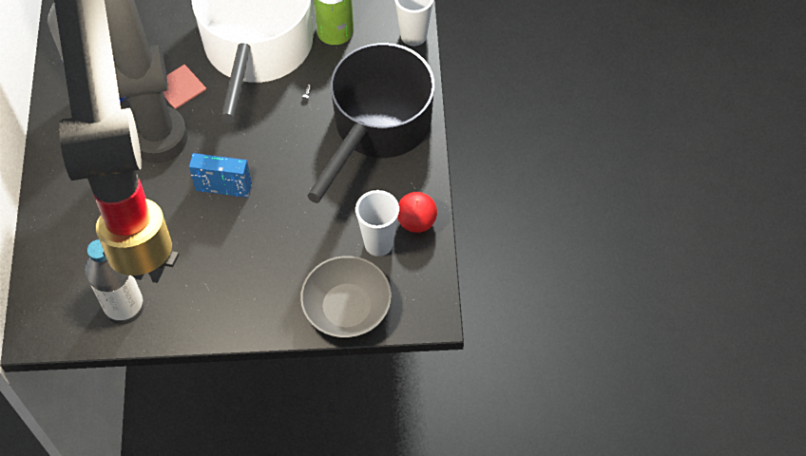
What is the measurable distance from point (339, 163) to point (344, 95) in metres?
0.229

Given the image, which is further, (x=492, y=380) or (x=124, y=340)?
(x=492, y=380)

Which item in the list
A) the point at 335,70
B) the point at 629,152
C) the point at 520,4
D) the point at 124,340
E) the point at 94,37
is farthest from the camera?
the point at 520,4

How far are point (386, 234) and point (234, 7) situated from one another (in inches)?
23.02

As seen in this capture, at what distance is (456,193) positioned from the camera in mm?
3061

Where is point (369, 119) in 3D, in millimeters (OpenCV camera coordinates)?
(-57, -185, 2117)

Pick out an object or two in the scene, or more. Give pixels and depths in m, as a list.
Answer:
- pot [378,101]: 2.135 m
- cup [377,215]: 1.972 m

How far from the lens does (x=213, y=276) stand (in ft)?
6.482

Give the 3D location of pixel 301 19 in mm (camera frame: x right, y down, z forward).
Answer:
(-170, -350, 2086)

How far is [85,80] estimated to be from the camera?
56.17 inches

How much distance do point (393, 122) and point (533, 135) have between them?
42.81 inches

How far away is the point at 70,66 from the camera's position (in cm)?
143.0

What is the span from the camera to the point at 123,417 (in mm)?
2780

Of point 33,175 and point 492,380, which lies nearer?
point 33,175

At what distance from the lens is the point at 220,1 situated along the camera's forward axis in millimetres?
2218

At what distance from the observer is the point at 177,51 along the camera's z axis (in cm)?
219.3

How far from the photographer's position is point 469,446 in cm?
274.3

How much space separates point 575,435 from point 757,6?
133.6 cm
